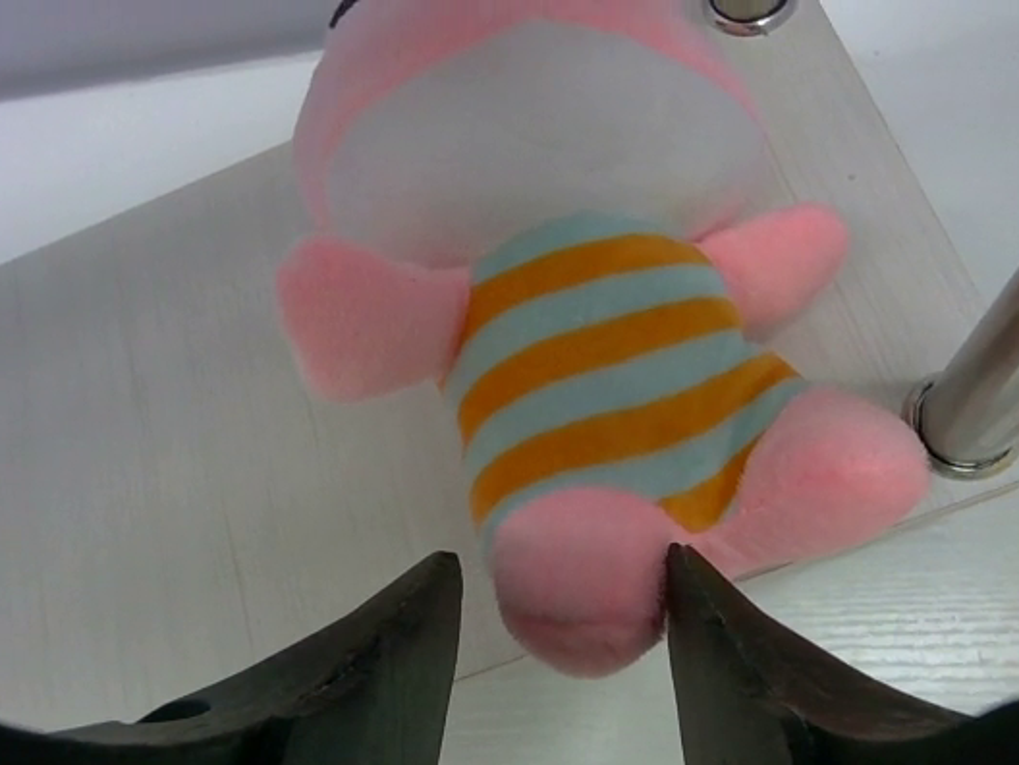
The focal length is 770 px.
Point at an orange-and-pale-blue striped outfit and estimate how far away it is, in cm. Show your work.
Location: (608, 371)
Edge pixels: (442, 385), (783, 363)
Apparent size = sqrt((783 - 442)**2 + (385 - 363)**2) = 342 px
Real size ~ 7.5 cm
Depth = focal length * real size / apparent size = 770 * 7.5 / 342 = 16.9 cm
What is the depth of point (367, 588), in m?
0.218
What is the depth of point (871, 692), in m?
0.079
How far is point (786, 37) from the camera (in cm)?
24.2
